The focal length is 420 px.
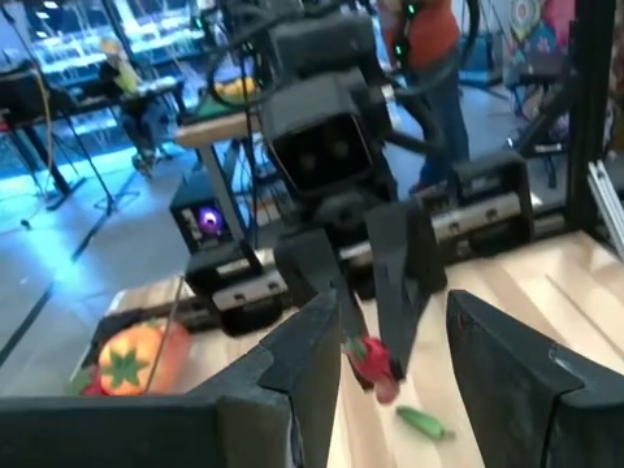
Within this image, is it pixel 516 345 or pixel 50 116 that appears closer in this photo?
pixel 516 345

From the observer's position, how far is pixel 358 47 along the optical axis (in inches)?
9.79

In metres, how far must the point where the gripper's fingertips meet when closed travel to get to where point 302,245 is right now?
0.102

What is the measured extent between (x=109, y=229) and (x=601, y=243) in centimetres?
340.5

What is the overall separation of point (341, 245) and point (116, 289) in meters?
2.631

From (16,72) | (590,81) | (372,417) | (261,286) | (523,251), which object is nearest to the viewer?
(261,286)

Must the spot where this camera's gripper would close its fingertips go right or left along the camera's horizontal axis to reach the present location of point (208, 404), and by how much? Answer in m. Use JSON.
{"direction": "left", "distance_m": 0.030}

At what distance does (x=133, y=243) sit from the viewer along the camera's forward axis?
3.048m

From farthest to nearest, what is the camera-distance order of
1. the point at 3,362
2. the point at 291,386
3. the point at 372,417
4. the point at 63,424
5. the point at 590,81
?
the point at 3,362 → the point at 590,81 → the point at 372,417 → the point at 291,386 → the point at 63,424

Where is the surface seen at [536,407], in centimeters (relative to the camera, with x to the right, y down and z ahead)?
(3.4, 2.6, 6.0)

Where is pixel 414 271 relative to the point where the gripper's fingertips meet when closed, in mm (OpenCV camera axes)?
(27, -3, 88)

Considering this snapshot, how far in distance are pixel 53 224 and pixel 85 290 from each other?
1.452m

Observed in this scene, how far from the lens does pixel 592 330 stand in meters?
0.439

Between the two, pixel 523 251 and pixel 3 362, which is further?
pixel 3 362

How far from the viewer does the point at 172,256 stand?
2744 mm

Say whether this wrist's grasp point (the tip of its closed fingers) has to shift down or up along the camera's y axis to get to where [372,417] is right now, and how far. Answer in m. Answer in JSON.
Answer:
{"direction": "down", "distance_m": 0.169}

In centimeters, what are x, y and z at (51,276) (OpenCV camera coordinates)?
(-169.1, 27.7, 291.5)

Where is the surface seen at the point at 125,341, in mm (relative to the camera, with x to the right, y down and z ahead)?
(-199, 116, 472)

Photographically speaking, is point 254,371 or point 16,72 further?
point 16,72

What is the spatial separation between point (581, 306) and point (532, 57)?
329.9cm

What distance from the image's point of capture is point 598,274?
20.00 inches

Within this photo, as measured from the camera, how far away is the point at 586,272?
518mm

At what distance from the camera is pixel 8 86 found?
353.7cm

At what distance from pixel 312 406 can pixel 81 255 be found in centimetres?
341.2

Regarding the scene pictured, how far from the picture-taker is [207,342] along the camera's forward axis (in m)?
0.598

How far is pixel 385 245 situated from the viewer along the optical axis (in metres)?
0.196

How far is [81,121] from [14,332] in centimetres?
236.2
